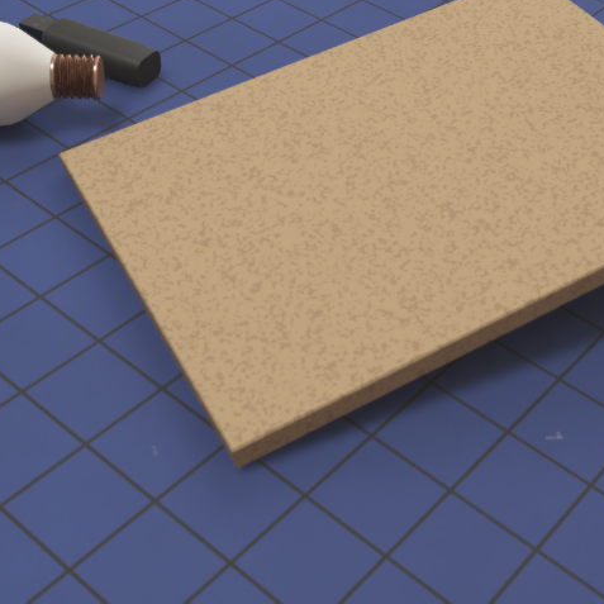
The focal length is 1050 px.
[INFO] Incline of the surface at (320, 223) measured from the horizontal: 9°
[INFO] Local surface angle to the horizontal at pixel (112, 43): 1°
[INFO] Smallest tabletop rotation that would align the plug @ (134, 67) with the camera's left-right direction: 29°
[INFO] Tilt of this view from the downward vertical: 46°
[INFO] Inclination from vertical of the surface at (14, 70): 31°
